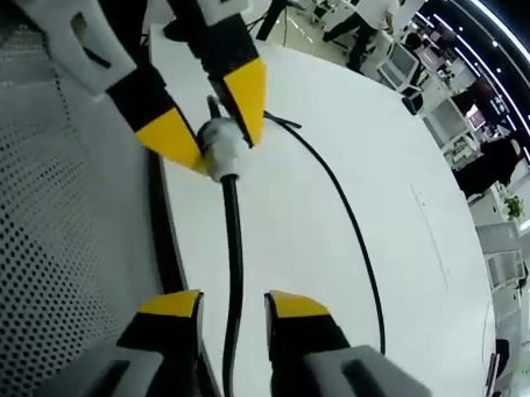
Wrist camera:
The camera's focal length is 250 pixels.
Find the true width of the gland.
2.1 centimeters
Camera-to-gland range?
11.4 centimeters
